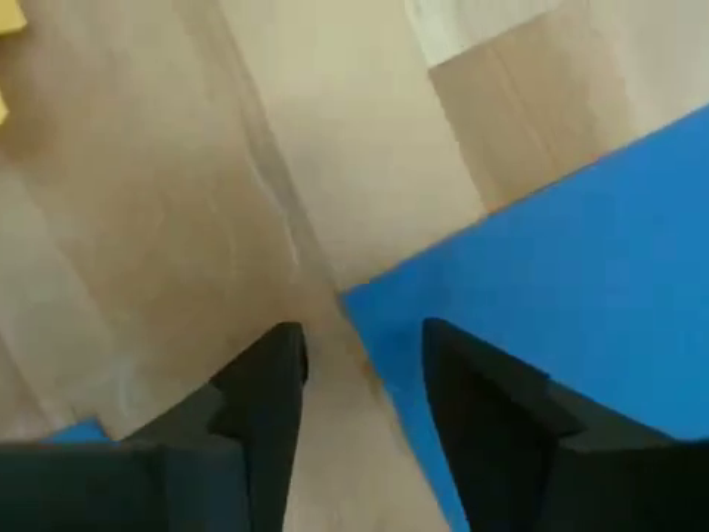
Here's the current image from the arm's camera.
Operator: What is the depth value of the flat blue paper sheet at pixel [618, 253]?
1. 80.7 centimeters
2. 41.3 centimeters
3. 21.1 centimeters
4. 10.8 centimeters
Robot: 4. 10.8 centimeters
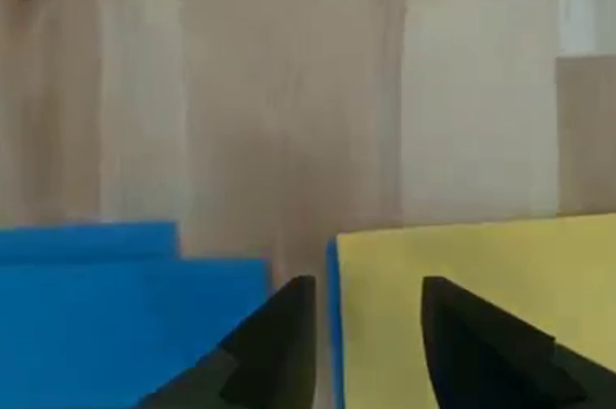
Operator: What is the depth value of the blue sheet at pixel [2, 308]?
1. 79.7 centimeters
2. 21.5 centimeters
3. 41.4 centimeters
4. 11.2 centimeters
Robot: 4. 11.2 centimeters
